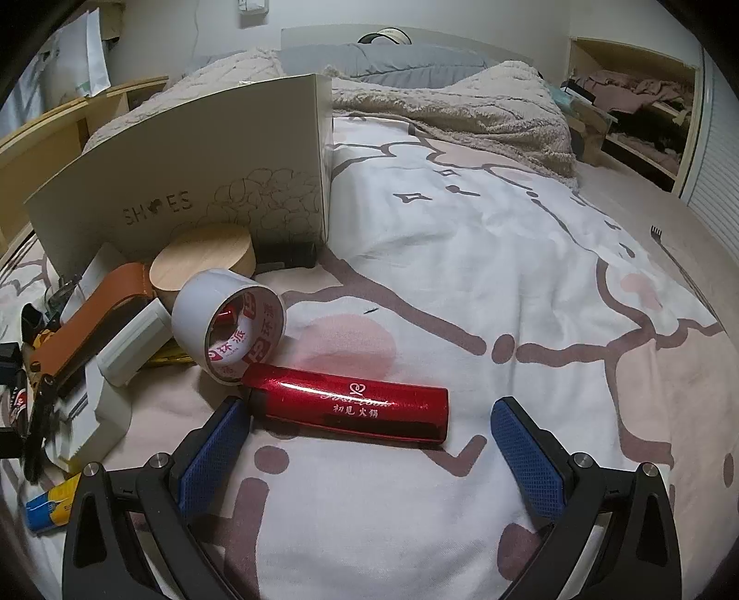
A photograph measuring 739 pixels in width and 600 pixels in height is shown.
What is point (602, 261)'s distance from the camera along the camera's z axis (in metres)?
0.174

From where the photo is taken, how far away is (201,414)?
0.322ft

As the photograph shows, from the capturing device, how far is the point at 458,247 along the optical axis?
0.176 metres

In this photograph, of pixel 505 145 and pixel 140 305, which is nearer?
pixel 140 305

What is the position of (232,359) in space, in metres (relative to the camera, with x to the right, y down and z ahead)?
(-0.062, 0.019, 0.114)

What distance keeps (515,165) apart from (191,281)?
44.0 centimetres

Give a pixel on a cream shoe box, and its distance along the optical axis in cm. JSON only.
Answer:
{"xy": [185, 185], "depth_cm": 13.7}

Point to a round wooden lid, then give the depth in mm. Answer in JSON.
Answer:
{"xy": [203, 259], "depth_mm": 135}

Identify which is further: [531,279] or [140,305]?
[531,279]

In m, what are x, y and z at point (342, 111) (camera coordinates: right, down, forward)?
(-0.055, -0.388, 0.431)

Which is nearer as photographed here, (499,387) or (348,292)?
(499,387)

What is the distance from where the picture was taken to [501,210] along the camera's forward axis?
0.736 feet

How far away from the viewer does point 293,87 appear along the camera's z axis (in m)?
0.109

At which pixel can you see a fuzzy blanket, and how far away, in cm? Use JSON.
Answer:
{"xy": [462, 111], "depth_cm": 37.1}

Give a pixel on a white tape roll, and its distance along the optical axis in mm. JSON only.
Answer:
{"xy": [227, 323], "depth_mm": 129}

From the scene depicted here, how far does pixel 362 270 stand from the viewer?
6.22 inches

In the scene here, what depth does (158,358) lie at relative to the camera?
0.110 metres

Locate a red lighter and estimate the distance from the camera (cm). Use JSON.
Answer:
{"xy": [351, 406], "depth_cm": 9.3}

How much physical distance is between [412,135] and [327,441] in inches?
19.15

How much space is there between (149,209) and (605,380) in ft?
0.947

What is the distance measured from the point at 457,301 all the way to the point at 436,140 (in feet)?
1.292

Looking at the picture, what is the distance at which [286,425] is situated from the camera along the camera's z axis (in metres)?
0.096
